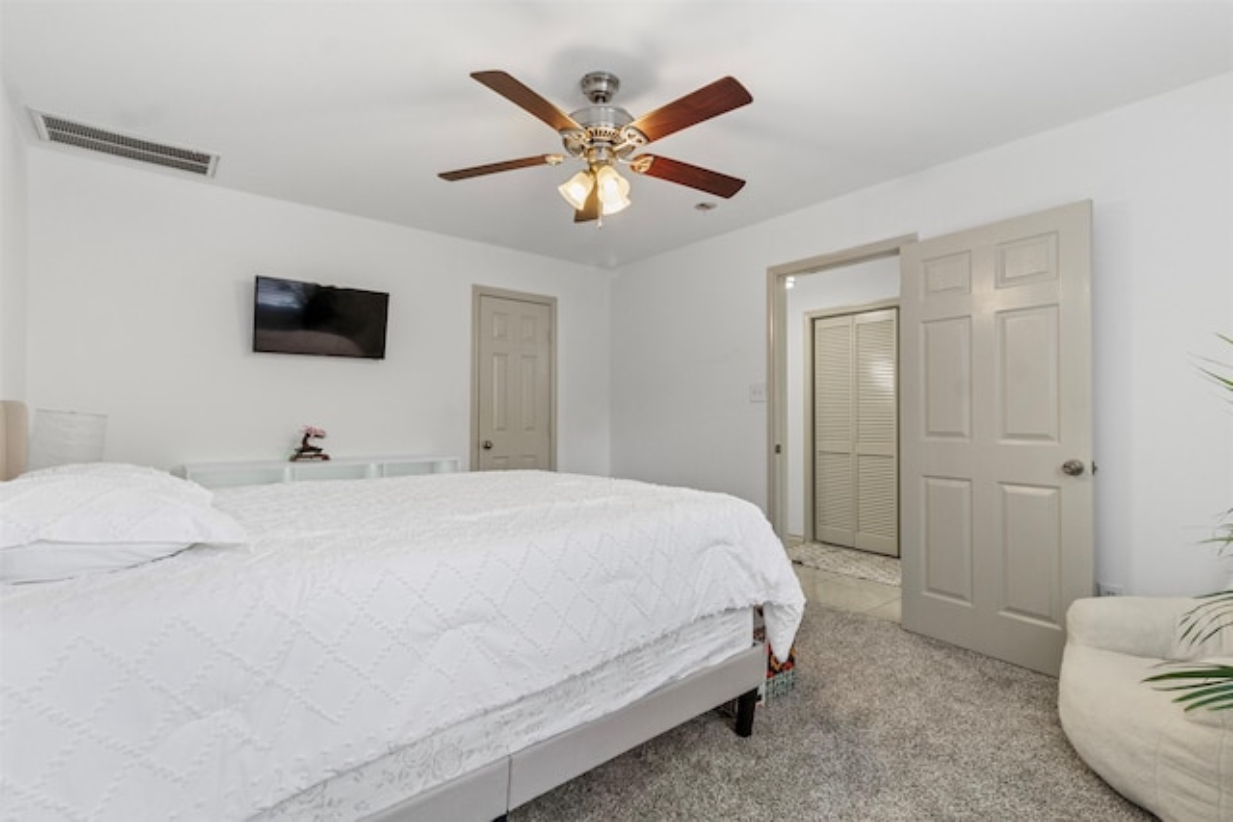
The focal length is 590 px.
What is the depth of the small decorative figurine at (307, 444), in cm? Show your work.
Edges: (289, 457), (330, 457)
Physical size ≈ 25.3 cm
Apparent size = 330 - 289 = 41 px
Distance = focal length × physical size / apparent size = 590 × 25.3 / 41 = 364.1 cm
